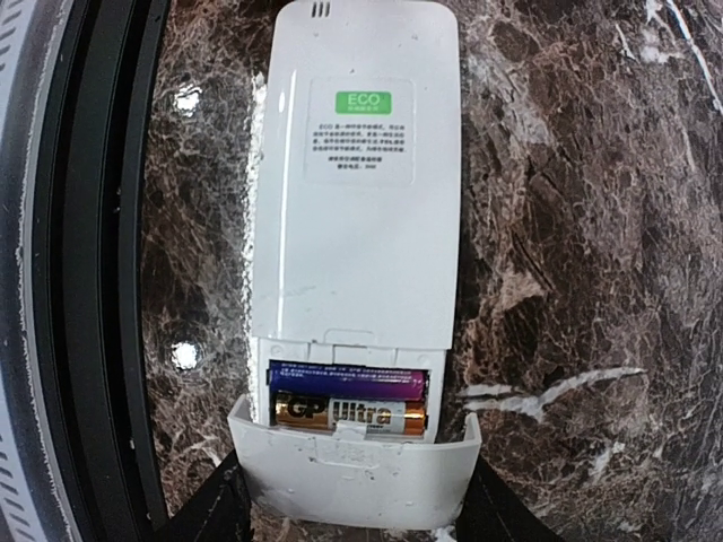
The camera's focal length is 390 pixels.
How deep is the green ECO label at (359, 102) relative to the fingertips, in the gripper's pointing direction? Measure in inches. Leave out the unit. 1.7
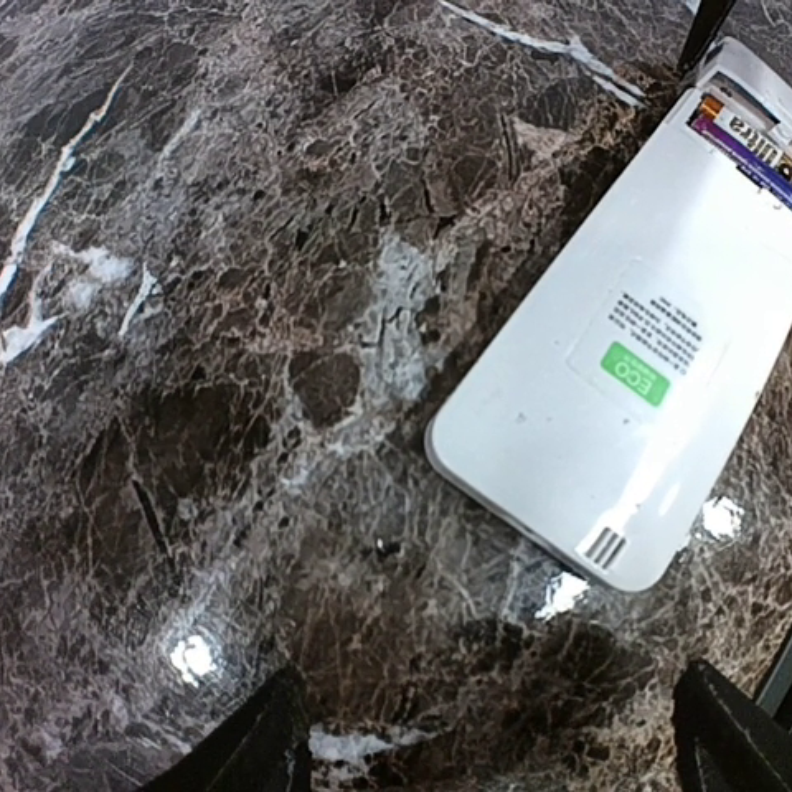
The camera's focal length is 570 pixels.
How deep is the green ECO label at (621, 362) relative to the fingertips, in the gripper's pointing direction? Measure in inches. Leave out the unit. 1.6
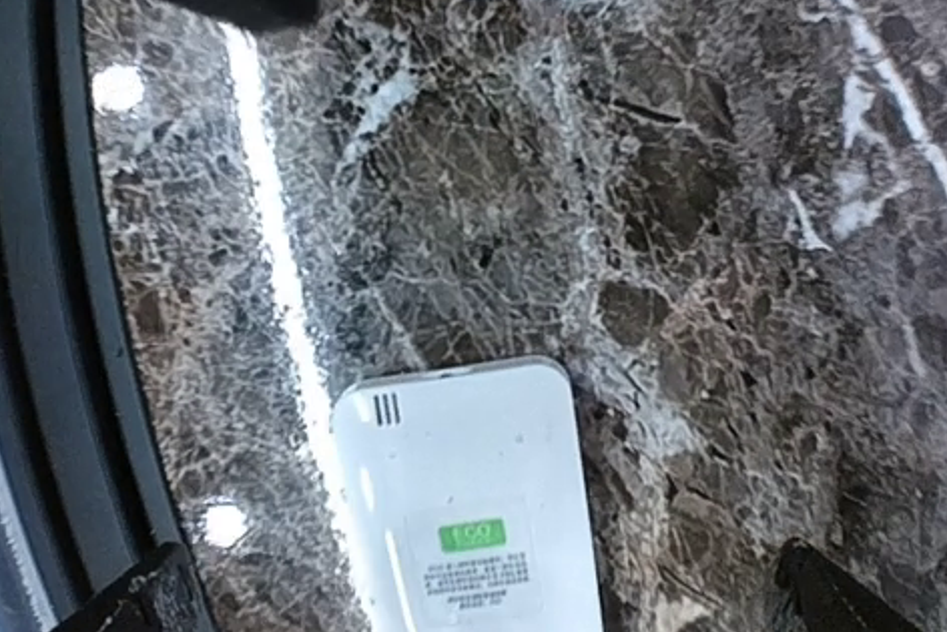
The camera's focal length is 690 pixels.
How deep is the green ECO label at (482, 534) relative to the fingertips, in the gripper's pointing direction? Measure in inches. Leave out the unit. 1.6
